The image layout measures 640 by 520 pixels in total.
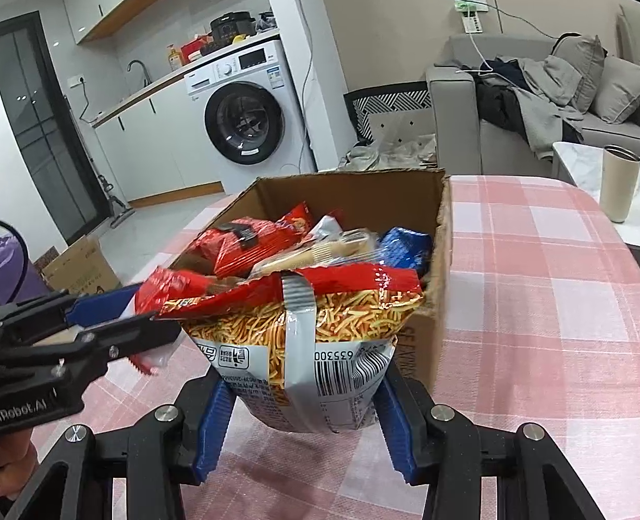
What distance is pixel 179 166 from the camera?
243.6 cm

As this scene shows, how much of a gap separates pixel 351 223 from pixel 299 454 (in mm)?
257

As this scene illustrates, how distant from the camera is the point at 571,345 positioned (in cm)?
23.1

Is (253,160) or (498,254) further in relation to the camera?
(253,160)

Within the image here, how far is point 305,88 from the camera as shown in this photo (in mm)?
1629

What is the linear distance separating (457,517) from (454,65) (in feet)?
7.45

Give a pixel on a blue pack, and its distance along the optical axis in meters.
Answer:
(406,248), 0.210 meters

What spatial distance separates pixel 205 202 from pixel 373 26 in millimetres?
1908

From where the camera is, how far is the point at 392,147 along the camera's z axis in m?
2.26

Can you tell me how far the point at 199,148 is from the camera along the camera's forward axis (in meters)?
2.25

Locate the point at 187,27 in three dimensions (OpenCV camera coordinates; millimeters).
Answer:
(-1147, -2117, 2131)

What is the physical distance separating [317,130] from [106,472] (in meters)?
1.92

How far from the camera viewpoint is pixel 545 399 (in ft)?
0.66

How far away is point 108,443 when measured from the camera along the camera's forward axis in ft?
0.20

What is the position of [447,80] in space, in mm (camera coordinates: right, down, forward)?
(573, -799, 1178)

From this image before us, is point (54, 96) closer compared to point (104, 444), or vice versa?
point (104, 444)

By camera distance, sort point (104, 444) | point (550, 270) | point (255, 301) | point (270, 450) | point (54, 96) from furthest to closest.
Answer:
point (54, 96) > point (550, 270) > point (270, 450) > point (255, 301) > point (104, 444)

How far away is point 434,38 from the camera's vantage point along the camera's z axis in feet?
5.81
